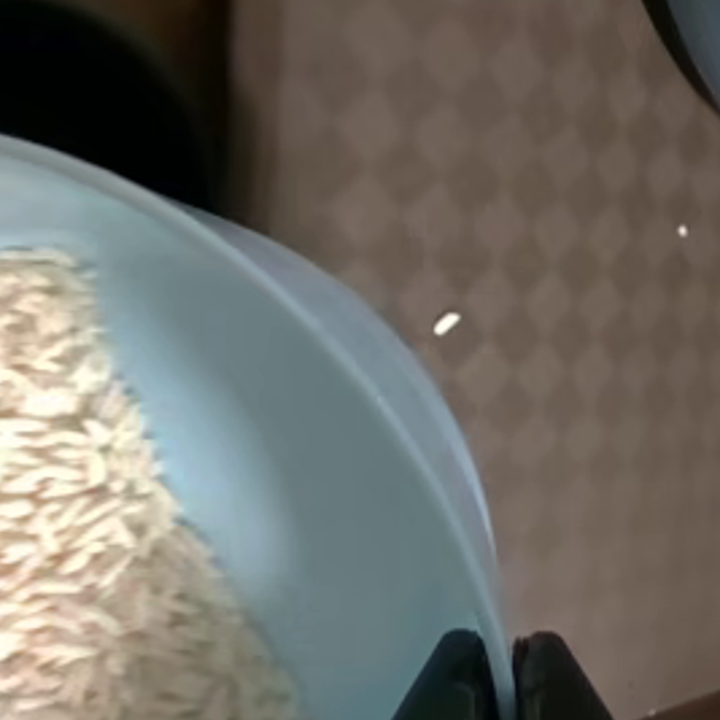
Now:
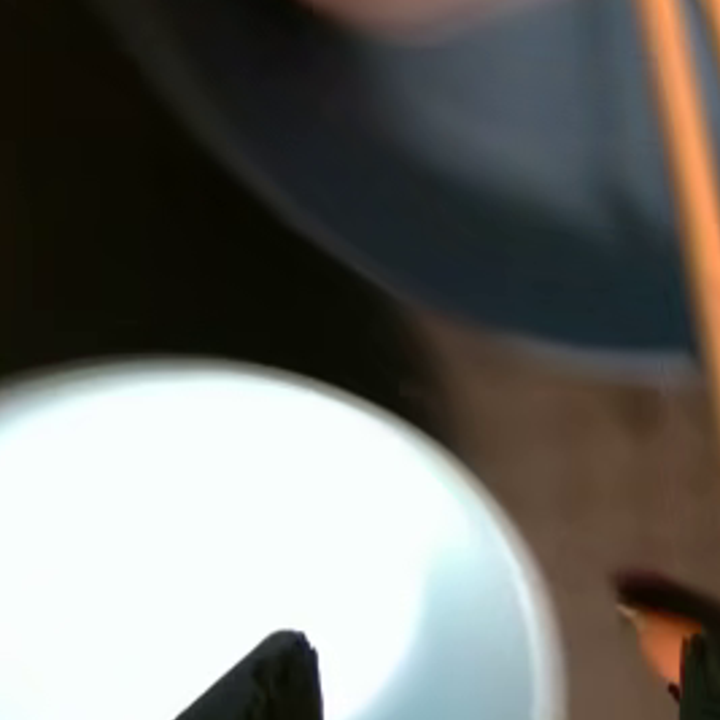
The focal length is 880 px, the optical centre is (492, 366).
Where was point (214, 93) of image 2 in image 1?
out of view
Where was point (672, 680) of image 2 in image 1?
out of view
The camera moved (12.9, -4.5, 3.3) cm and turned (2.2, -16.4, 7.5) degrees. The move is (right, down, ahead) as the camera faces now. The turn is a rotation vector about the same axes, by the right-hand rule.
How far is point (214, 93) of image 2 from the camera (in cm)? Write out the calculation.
Same point in image 1: out of view, so can't triangulate
Estimated depth ≈ 12.5 cm
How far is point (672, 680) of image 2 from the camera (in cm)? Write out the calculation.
Same point in image 1: out of view, so can't triangulate
Estimated depth ≈ 21.5 cm
